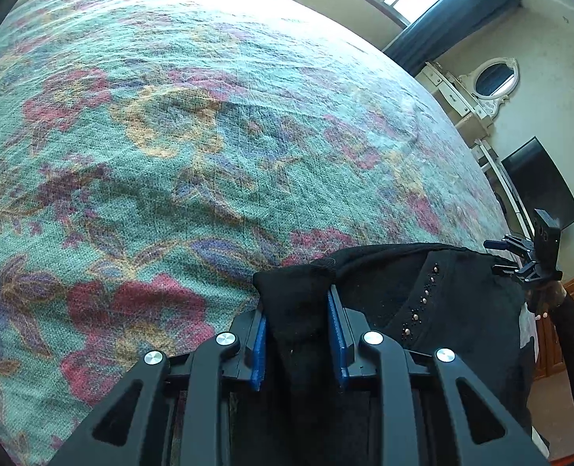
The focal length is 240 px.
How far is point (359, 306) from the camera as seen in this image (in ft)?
0.414

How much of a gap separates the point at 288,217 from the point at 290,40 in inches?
13.28

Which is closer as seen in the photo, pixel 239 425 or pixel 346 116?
pixel 239 425

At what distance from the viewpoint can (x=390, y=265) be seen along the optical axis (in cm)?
15.3

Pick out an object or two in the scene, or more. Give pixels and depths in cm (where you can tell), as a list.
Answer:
- oval mirror [491, 82]
- bedspread [178, 146]: 11.5 cm
- pants [293, 296]: 10.5 cm
- dark TV [542, 181]

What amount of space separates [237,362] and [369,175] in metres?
0.181

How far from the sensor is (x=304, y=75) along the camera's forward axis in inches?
9.43

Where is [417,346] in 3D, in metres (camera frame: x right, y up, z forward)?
(0.084, -0.074, 0.129)

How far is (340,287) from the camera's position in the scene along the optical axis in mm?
125

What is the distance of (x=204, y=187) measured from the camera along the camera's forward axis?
11.3cm

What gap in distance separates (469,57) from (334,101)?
3.481 m

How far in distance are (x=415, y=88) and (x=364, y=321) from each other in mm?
1099

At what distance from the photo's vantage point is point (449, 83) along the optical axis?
6.018 feet

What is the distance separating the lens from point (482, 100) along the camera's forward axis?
174.1 cm

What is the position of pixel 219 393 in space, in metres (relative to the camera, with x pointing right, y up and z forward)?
(-0.018, -0.042, 0.052)

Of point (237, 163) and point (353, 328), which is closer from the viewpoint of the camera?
point (353, 328)

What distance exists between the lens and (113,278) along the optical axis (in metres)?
0.074

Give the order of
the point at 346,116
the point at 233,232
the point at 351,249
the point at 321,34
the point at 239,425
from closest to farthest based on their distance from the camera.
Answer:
the point at 239,425 → the point at 233,232 → the point at 351,249 → the point at 346,116 → the point at 321,34
